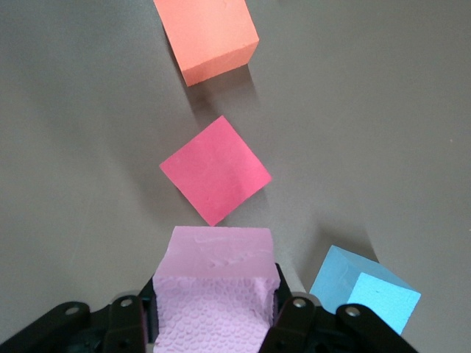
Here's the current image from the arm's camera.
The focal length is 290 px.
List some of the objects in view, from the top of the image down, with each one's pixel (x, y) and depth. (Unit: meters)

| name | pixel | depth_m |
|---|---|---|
| orange foam block | [208, 39] | 0.198 |
| pink square block | [216, 171] | 0.210 |
| blue foam block | [344, 276] | 0.251 |

